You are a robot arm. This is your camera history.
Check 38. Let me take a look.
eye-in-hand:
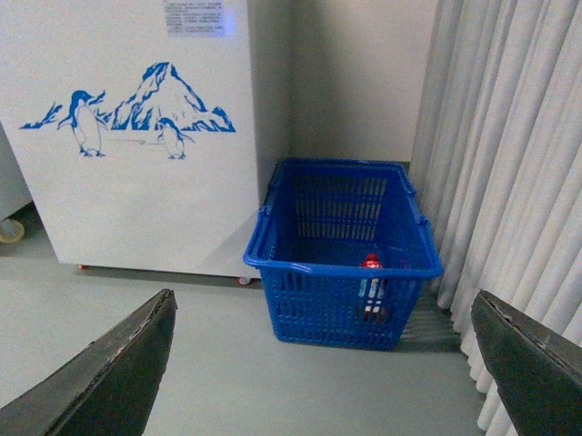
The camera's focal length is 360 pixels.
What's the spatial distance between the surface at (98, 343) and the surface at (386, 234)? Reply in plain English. ~88.0 centimetres
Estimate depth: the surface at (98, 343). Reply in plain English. Close to 7.7 centimetres.
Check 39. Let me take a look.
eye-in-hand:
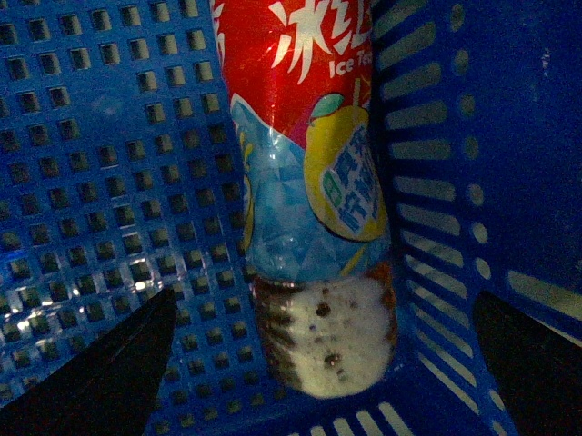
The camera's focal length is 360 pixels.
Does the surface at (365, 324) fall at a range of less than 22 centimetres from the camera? Yes
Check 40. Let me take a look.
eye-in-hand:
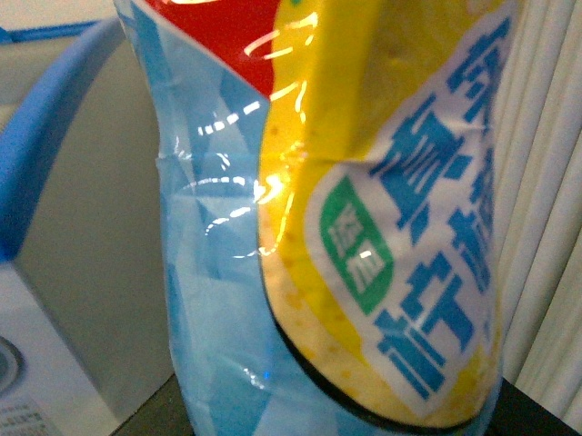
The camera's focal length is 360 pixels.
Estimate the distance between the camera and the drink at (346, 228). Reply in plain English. Roughly 5.9 centimetres from the viewpoint.
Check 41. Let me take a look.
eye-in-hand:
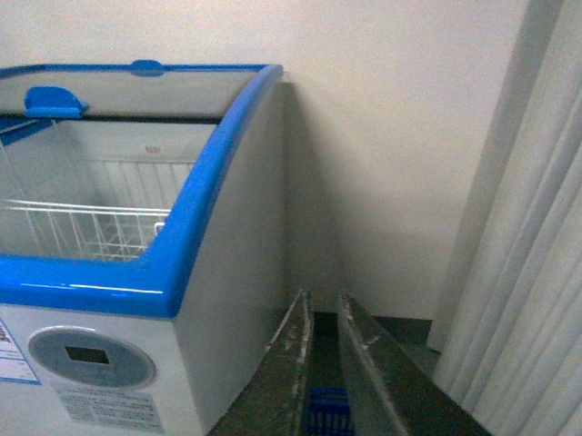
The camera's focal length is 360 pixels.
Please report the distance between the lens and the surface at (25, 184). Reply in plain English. Looks like 64.0 centimetres.
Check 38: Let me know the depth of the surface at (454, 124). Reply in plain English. 77.3 centimetres from the camera.
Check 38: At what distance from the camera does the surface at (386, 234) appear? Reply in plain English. About 91.2 centimetres from the camera.
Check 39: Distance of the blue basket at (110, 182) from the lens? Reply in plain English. I'd estimate 17.1 centimetres.
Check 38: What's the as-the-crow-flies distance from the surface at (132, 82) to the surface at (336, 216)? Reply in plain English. Just about 59.9 centimetres.
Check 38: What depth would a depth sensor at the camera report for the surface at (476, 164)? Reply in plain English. Its depth is about 67.1 centimetres.
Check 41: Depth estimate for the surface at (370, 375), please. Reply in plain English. About 6.8 centimetres from the camera.
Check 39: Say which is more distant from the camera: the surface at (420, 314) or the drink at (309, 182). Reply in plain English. The surface at (420, 314), I'd say.
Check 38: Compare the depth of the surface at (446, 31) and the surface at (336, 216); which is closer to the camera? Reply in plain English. The surface at (446, 31) is closer to the camera.
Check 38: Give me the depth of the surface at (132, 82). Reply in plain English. About 62.9 centimetres from the camera.
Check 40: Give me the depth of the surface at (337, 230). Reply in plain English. Its depth is about 5.9 centimetres.
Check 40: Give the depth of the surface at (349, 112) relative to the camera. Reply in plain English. I'd estimate 5.8 centimetres.
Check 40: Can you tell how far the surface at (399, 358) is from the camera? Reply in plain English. The surface at (399, 358) sits about 6.1 centimetres away.
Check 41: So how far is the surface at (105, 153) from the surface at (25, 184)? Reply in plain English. Approximately 16.3 centimetres.
